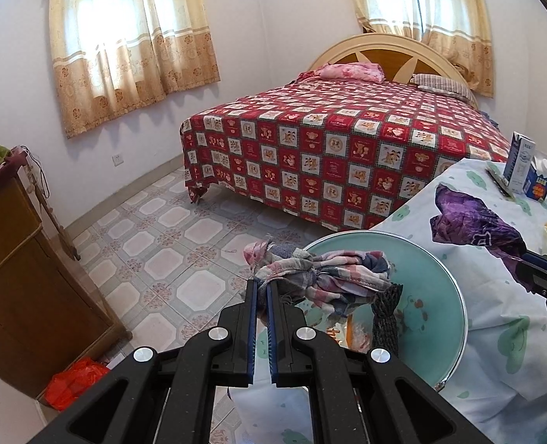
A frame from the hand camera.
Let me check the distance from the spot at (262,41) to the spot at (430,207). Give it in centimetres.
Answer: Best guess: 306.6 centimetres.
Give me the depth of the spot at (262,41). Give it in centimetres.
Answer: Estimated at 239.4 centimetres.
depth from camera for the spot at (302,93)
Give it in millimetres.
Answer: Estimated at 1365 millimetres.
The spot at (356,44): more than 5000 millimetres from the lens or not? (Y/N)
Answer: N
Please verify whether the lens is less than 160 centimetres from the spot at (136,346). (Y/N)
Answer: Y
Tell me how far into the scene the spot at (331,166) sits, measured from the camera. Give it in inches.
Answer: It's 33.3 inches away.
